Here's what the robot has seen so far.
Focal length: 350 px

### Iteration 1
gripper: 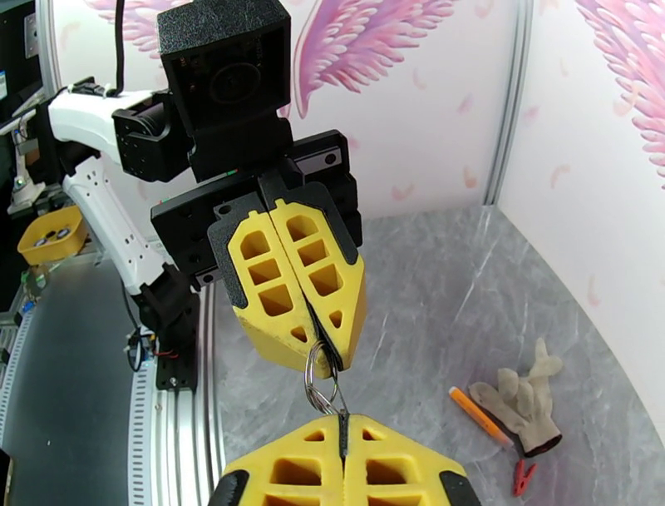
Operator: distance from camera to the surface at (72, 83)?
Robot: About 46.1 cm
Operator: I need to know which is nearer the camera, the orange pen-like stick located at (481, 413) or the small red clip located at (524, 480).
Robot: The small red clip
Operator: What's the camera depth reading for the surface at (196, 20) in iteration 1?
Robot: About 7.8 cm

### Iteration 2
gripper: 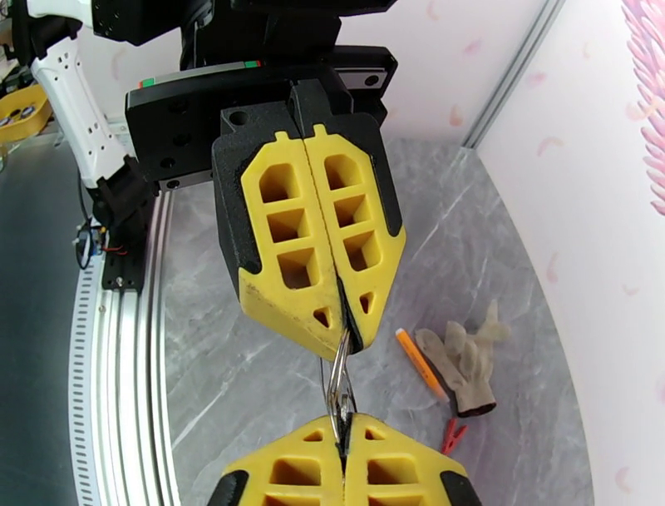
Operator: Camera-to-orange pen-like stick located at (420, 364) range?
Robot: About 48.3 cm
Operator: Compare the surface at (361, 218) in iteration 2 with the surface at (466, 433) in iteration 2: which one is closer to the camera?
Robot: The surface at (361, 218) in iteration 2

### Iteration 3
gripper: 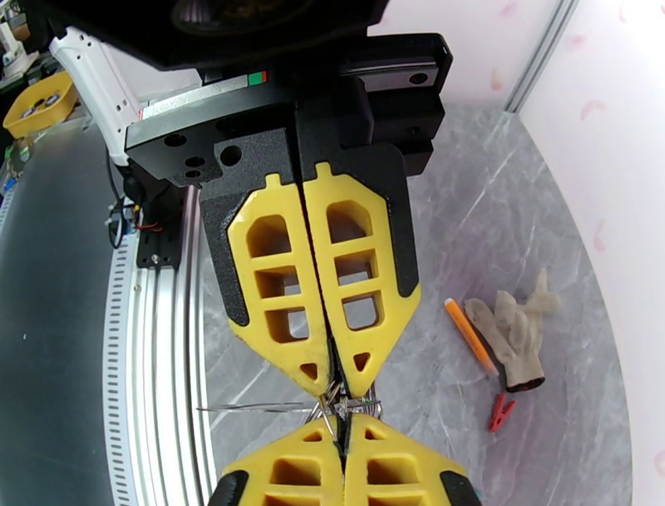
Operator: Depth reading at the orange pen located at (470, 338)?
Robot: About 45.3 cm
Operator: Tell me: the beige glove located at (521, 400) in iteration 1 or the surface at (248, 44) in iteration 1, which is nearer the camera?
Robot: The surface at (248, 44) in iteration 1
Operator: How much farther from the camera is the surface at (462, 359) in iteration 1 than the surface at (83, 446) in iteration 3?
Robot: 21.7 cm

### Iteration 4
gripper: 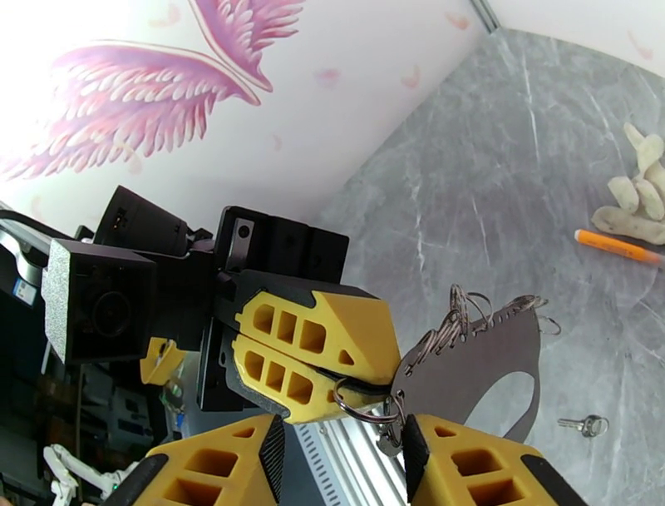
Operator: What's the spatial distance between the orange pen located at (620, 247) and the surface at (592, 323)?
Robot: About 9.4 cm
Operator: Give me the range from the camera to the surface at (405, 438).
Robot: About 8.7 cm

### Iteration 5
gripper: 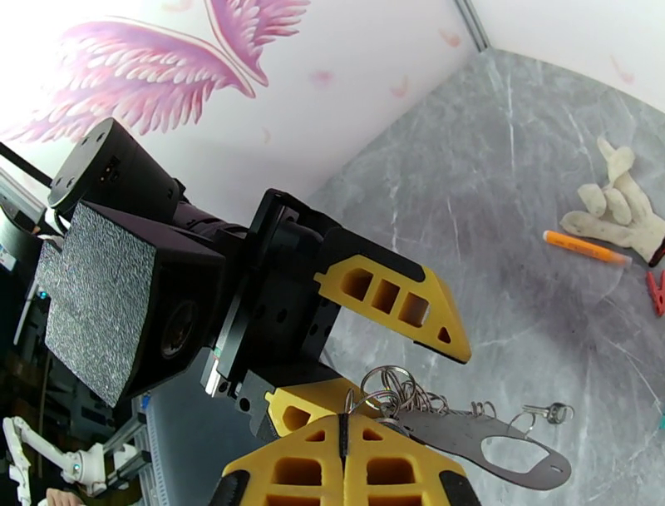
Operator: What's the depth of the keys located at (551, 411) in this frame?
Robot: About 29.6 cm
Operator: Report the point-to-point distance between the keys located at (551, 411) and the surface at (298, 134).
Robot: About 67.5 cm
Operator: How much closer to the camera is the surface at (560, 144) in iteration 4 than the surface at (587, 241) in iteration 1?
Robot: 17.0 cm
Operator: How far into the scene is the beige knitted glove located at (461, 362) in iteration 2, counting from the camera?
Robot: About 48.5 cm
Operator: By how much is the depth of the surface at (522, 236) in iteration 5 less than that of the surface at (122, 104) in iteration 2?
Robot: 15.0 cm
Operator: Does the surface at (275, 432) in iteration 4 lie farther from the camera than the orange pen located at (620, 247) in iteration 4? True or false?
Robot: False
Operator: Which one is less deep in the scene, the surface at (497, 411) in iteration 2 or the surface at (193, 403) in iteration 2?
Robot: The surface at (193, 403) in iteration 2
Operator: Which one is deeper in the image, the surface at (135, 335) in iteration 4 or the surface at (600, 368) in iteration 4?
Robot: The surface at (600, 368) in iteration 4
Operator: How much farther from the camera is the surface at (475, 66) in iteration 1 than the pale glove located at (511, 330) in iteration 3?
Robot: 23.4 cm
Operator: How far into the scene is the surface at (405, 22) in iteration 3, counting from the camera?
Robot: About 57.0 cm
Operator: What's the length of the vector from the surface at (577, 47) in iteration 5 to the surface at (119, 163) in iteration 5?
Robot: About 74.3 cm
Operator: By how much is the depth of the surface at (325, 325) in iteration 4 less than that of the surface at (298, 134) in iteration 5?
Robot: 60.1 cm
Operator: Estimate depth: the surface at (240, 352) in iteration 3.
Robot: About 41.4 cm
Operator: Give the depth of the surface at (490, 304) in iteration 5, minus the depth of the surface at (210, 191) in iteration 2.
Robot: -15.5 cm
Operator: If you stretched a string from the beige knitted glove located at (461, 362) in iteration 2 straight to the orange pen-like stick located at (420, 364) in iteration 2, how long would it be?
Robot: About 6.5 cm
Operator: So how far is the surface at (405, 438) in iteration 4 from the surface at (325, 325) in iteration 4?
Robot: About 4.6 cm
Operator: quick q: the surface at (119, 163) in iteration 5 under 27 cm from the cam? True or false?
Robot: True
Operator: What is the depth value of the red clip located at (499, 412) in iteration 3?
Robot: About 40.6 cm
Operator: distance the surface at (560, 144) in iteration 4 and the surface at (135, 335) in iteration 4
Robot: About 54.1 cm
